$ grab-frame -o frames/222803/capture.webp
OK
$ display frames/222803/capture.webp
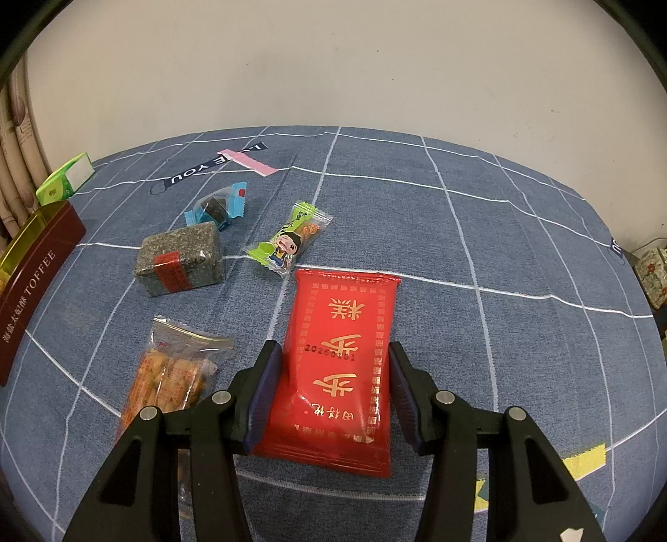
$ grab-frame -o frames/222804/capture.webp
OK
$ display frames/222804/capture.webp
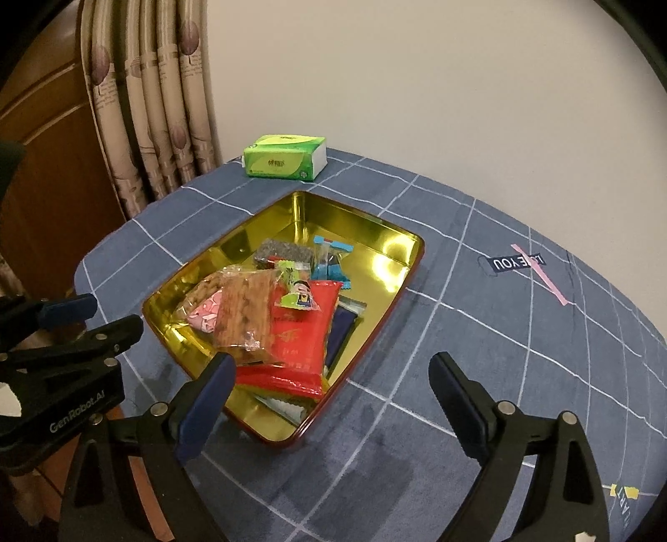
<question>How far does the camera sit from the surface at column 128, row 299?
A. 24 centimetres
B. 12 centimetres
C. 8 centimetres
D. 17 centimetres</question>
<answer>A.</answer>
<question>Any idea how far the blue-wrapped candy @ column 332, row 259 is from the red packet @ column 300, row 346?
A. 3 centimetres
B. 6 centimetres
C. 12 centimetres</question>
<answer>C.</answer>
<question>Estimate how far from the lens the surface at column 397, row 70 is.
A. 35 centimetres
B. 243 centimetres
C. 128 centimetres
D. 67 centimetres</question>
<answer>A.</answer>
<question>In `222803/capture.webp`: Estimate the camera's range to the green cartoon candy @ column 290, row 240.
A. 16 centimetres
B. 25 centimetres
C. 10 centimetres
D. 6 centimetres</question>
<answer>A.</answer>
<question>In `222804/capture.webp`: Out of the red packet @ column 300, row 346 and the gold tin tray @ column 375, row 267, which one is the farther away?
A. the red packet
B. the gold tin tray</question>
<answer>B.</answer>
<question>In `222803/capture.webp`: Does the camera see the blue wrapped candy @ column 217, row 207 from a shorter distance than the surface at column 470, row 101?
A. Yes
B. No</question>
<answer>A.</answer>
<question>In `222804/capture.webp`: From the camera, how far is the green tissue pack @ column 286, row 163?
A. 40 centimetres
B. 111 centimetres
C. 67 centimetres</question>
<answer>A.</answer>
